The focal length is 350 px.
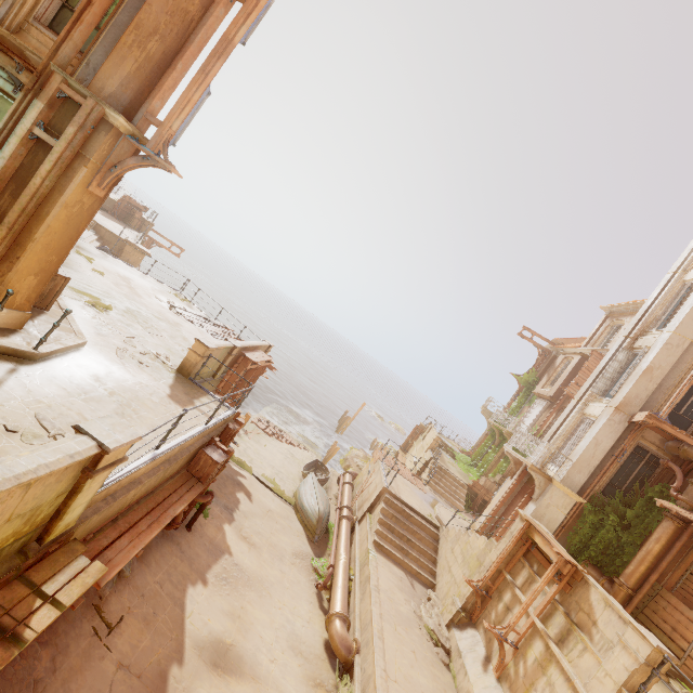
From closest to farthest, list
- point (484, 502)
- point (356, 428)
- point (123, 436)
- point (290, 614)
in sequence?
point (123, 436) → point (290, 614) → point (484, 502) → point (356, 428)

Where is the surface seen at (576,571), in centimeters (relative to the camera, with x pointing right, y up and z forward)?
(584, -570, 880)

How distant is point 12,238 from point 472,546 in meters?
15.5

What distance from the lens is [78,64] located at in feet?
21.2

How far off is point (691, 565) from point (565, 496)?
12.4 ft

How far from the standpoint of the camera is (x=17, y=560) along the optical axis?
389 centimetres

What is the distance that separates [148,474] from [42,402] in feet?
6.95

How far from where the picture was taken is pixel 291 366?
229 feet

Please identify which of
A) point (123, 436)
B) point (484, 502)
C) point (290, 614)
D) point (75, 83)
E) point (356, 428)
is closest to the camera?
point (123, 436)

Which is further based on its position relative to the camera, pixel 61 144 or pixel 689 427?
pixel 689 427

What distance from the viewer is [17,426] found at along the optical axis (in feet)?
16.5

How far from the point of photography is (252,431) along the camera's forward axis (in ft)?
78.4

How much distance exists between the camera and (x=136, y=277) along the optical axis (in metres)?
17.7

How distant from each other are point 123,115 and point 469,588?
1523cm

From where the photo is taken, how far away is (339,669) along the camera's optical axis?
894cm

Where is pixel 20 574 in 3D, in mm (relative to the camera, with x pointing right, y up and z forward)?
(-3820, -2667, 4055)

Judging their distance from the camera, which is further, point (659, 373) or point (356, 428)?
point (356, 428)

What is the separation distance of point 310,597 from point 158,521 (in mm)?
7095

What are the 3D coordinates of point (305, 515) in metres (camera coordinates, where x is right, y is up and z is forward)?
(-1.76, -7.34, 15.01)

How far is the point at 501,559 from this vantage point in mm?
10617

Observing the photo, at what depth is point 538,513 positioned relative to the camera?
1430 centimetres

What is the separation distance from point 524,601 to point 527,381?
24.2 metres

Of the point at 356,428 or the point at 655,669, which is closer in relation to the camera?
the point at 655,669
